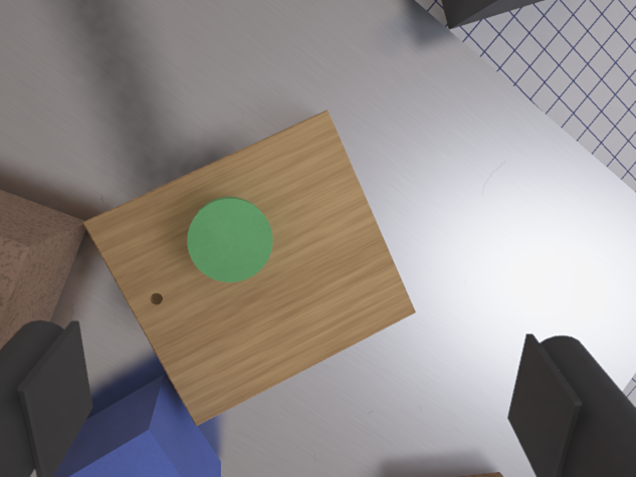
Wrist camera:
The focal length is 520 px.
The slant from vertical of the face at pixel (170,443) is 0 deg.
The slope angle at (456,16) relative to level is 90 deg.
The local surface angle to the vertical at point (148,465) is 90 deg.
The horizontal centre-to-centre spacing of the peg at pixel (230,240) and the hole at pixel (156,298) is 3 cm.
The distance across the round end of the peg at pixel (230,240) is 3 cm.
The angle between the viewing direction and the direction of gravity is 13 deg.
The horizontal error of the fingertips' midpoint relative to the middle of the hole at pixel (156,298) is 4 cm.
